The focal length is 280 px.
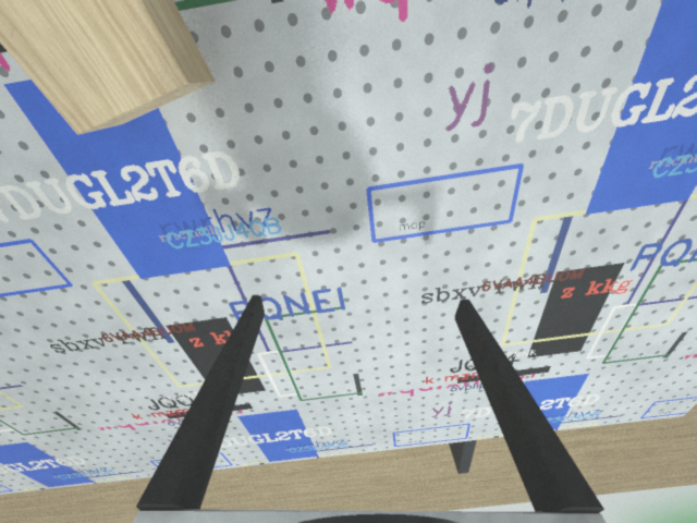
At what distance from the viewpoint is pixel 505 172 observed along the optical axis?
0.554 ft

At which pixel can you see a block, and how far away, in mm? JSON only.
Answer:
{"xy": [104, 56], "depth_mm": 105}

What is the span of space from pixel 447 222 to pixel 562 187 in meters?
0.073

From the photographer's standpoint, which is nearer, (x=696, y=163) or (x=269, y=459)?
(x=696, y=163)

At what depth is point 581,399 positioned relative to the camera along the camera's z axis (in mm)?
319

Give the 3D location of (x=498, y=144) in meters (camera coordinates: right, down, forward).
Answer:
(0.085, -0.067, 0.160)

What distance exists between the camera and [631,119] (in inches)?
6.11

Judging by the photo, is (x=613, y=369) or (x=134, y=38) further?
(x=613, y=369)

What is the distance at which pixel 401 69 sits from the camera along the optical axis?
0.452ft

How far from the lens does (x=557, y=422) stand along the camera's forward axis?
0.347 m

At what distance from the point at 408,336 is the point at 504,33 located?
8.21 inches

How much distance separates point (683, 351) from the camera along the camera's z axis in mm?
277

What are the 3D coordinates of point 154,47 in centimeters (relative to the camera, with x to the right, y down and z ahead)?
(-7.2, -8.0, 10.4)

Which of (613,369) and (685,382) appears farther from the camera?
(685,382)

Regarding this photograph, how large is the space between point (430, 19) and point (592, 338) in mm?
294

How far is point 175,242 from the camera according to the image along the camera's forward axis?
18.5cm

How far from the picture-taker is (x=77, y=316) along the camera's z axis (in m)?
0.216

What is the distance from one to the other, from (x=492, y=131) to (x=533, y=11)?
50 mm
